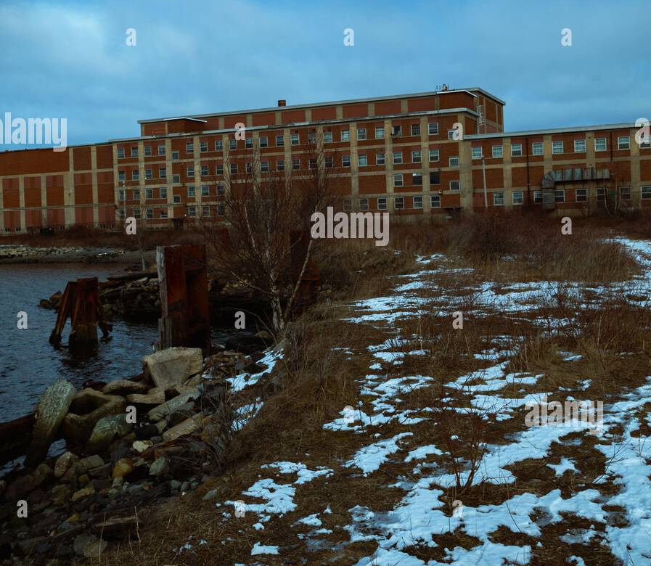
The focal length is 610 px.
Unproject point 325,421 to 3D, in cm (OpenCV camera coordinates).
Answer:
(0, 143, 638)

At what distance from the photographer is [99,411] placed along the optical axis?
9955 mm

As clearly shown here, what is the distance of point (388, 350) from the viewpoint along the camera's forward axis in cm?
918

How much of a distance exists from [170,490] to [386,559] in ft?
9.83

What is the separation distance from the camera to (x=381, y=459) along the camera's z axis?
528cm

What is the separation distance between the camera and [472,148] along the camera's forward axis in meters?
62.4

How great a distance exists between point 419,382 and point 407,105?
228 ft

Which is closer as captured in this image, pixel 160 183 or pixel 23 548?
pixel 23 548

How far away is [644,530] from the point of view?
368cm

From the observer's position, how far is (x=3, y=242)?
8009 cm

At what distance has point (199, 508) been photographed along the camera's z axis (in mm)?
4774

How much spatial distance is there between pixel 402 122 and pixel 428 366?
2466 inches

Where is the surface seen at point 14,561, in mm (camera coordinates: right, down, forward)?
(-2732, 2447, 5593)

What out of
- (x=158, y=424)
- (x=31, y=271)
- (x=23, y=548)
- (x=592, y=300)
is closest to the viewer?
(x=23, y=548)

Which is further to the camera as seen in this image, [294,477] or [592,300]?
[592,300]

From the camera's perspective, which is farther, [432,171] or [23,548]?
[432,171]

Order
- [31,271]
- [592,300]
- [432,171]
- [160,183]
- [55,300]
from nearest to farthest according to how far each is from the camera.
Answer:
[592,300]
[55,300]
[31,271]
[432,171]
[160,183]

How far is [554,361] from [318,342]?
3651 mm

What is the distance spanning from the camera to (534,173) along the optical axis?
59.3m

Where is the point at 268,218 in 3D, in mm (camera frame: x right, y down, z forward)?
(-1152, -1324, 12516)

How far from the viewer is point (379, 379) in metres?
7.71

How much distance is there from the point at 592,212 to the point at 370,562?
191 ft

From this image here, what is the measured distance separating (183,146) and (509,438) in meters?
77.4
